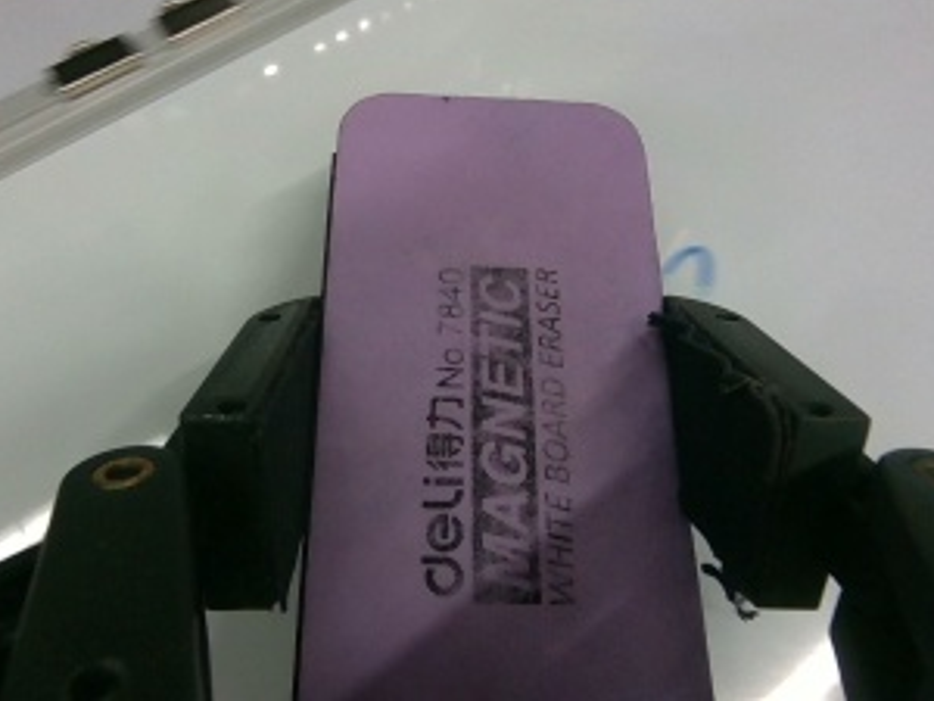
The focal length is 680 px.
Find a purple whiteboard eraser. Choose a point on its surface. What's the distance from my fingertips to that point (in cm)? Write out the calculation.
Where the fingertips would meet: at (484, 372), depth ≈ 11.4 cm
Purple whiteboard eraser: at (502, 581), depth ≈ 7.8 cm
Forward = object depth - fingertip depth = 7.8 - 11.4 = -3.6 cm
Right of the fingertips ≈ -0.1 cm
Down from the fingertips ≈ 2.2 cm
Total distance = sqrt(forward^2 + right^2 + down^2) = sqrt((-3.6)^2 + (-0.1)^2 + 2.2^2) = 4.2 cm
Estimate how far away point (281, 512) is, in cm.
7.3
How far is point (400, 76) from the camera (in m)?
0.150
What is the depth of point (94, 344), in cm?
12.7
